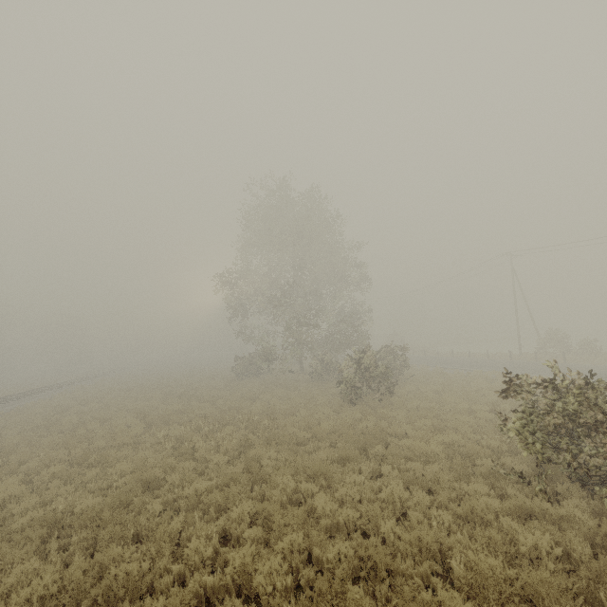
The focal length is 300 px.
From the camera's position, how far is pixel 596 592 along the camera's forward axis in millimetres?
4402

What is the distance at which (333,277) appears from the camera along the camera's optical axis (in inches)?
1158

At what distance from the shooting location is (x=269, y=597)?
4711mm

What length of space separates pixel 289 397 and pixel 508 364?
20536 mm

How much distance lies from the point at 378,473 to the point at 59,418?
60.3 feet

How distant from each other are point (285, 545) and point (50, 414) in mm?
19752

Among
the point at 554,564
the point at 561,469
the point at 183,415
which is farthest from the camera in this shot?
the point at 183,415

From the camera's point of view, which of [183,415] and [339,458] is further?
[183,415]

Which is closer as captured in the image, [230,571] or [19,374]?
[230,571]

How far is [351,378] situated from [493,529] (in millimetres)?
10976

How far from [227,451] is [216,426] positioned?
10.0ft

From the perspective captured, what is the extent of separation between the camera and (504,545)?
17.1 feet

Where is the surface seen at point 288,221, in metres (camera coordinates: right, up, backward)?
(-1.41, 7.86, -29.09)

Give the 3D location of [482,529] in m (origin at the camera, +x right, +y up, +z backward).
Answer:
(3.39, -4.29, -5.75)

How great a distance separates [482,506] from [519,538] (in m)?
0.95

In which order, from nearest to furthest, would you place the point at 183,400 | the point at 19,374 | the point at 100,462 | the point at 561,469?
1. the point at 561,469
2. the point at 100,462
3. the point at 183,400
4. the point at 19,374

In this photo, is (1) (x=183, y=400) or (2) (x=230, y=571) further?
(1) (x=183, y=400)

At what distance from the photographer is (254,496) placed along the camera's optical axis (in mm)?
7902

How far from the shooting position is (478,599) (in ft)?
14.4

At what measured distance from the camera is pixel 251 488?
8.74m
